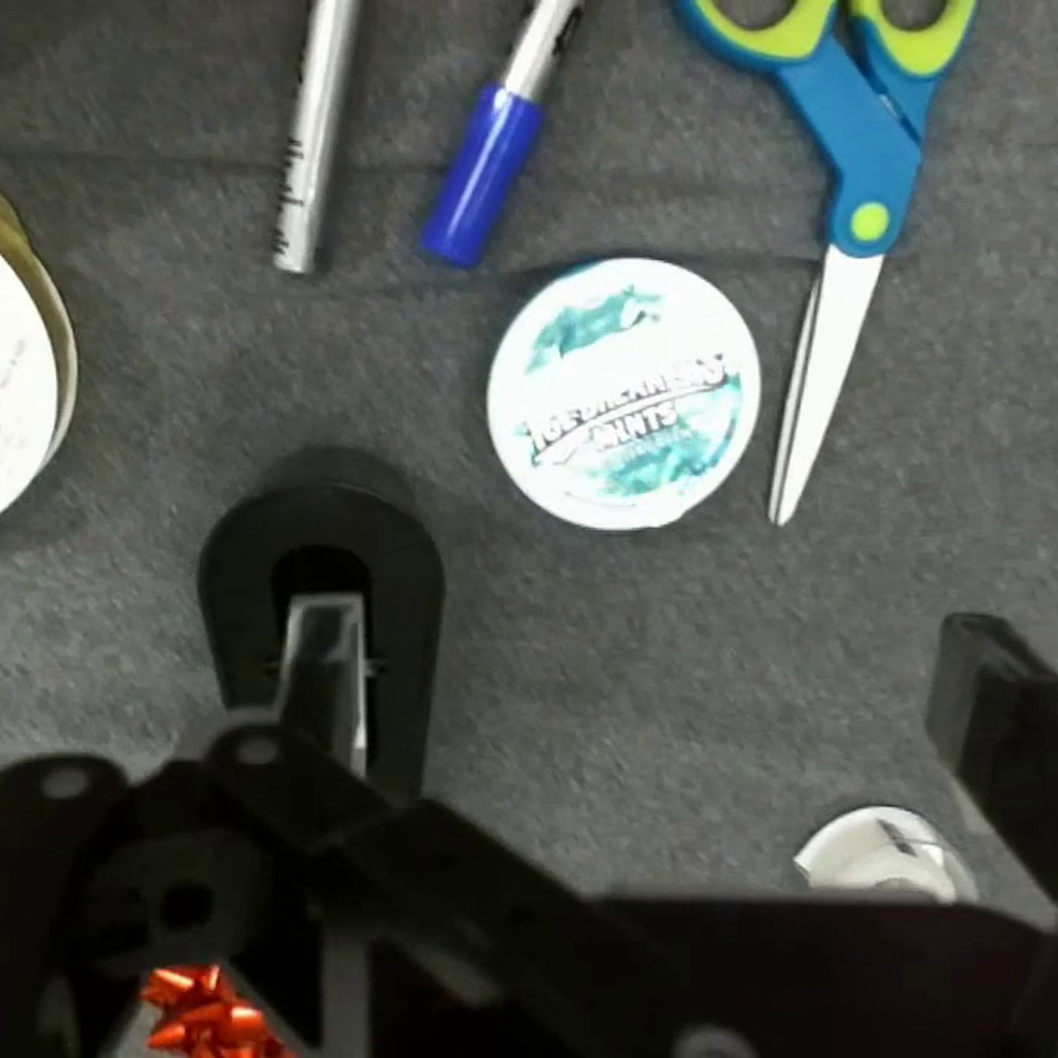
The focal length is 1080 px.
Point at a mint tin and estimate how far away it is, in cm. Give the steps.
Position in the image: (628, 372)
Endpoints: (488, 394), (760, 394)
Size in the image = 760 - 488 = 272 px
Physical size ≈ 7.8 cm
Distance = focal length × physical size / size in the image = 1080 × 7.8 / 272 = 31.0 cm
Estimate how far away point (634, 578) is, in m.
0.346
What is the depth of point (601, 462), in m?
0.312
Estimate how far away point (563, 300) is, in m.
0.296
